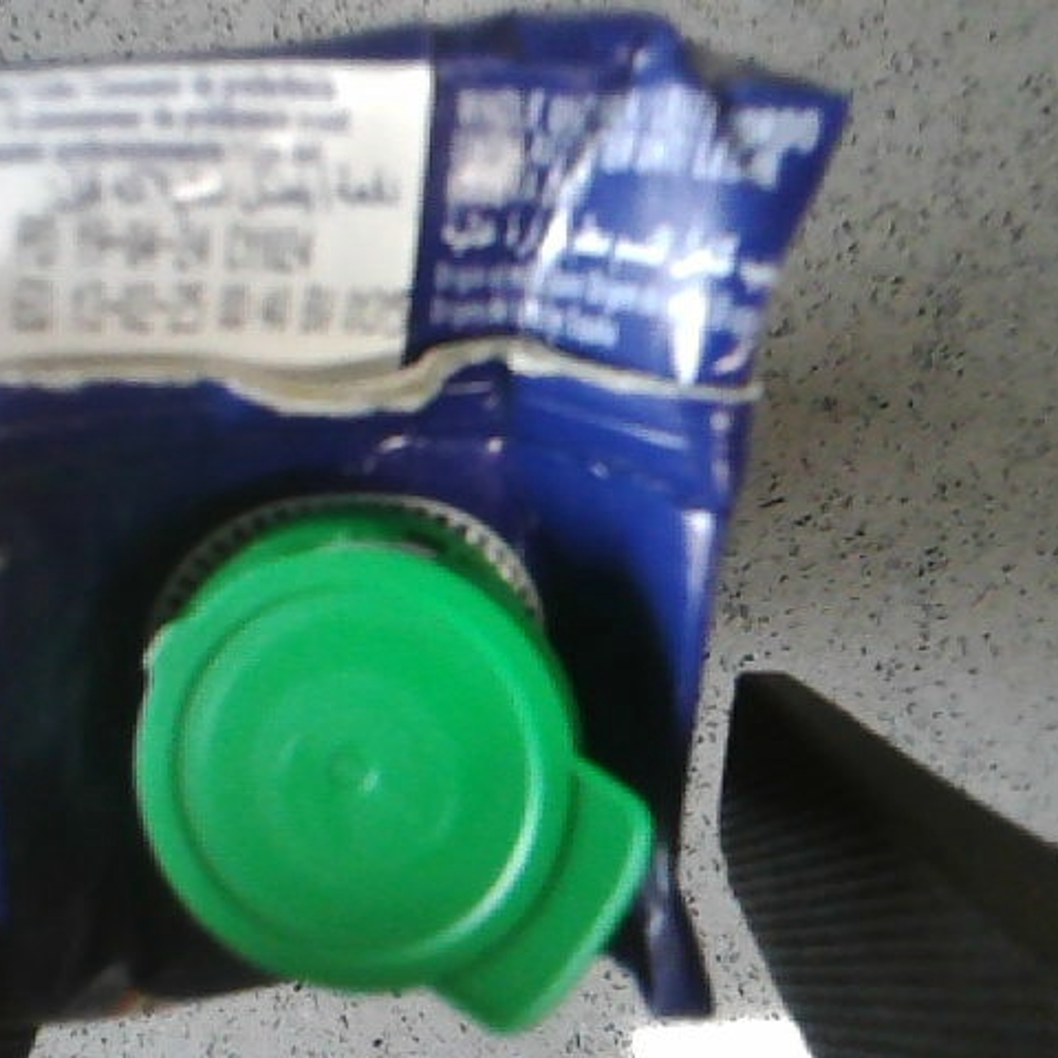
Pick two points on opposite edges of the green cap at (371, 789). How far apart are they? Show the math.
Real size ≈ 3.2 cm
Endpoints: (172, 892), (570, 687)
Size in pixels = √((570 − 172)² + (892 − 687)²) = 448 px
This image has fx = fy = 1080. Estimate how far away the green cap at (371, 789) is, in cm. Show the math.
Depth = focal length × real size / size in pixels = 1080 × 3.2 / 448 = 7.7 cm
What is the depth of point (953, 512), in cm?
27.2
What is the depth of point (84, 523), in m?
0.079
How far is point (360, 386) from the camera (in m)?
0.080
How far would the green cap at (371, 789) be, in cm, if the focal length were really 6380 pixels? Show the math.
Depth = focal length × real size / size in pixels = 6380 × 3.2 / 448 = 45.6 cm
